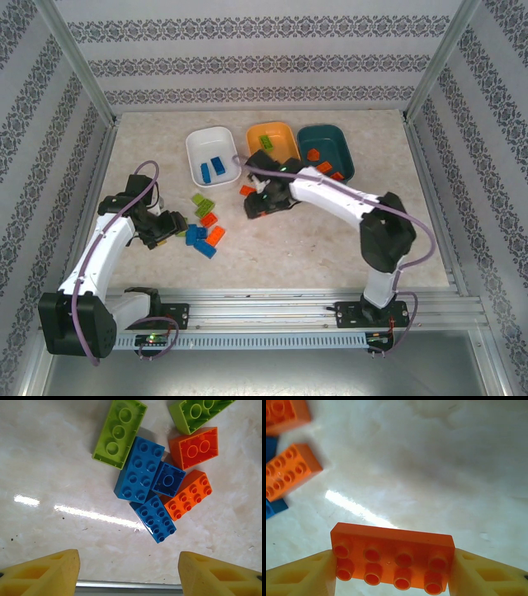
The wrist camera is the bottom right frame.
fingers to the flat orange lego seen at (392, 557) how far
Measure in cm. 0.9
